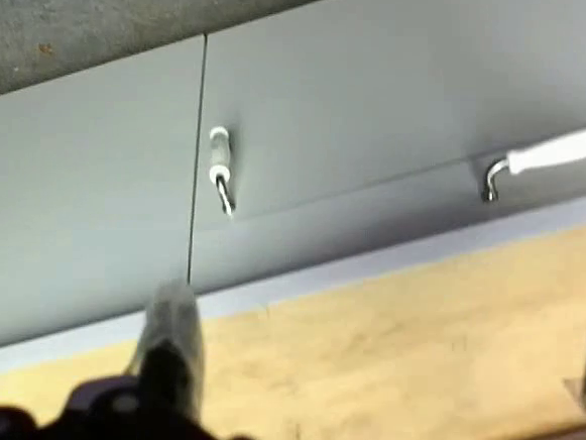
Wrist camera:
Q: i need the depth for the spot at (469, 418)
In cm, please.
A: It's roughly 53cm from the lens.
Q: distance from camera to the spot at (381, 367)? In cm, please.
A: The depth is 50cm.
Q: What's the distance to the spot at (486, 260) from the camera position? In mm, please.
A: The spot at (486, 260) sits about 477mm away.
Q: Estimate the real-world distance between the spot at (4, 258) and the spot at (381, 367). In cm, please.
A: approx 40cm
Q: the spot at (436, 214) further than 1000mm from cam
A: no
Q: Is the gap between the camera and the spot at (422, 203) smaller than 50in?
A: yes
